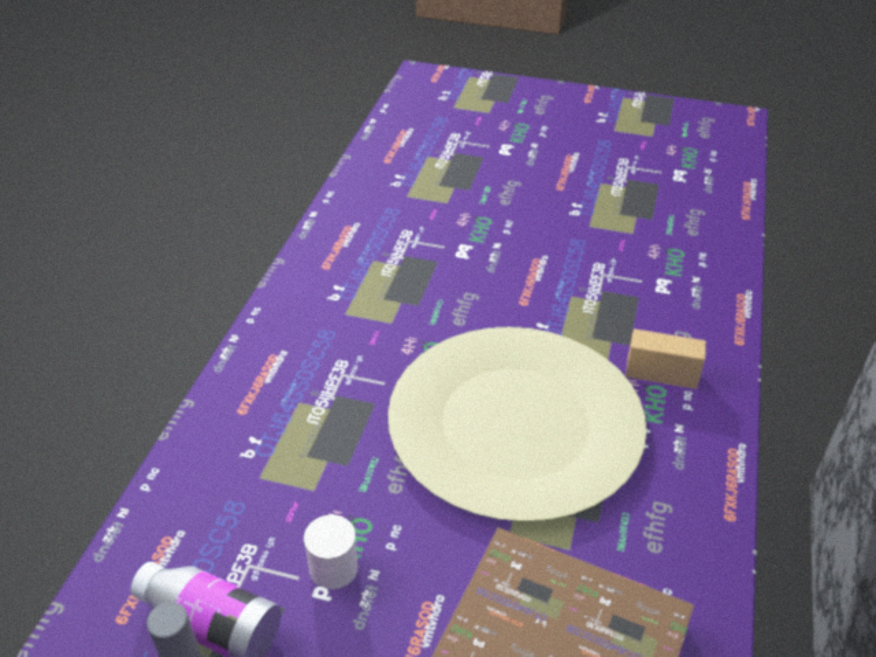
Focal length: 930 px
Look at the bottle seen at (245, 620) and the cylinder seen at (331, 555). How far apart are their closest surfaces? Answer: Approximately 4.4 centimetres.
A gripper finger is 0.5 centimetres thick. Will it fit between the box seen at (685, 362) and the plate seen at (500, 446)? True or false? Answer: True.
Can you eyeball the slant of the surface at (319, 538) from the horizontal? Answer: Approximately 0 deg.
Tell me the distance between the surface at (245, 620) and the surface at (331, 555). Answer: Approximately 8.5 centimetres.
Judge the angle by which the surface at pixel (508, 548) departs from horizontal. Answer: Approximately 0 deg.
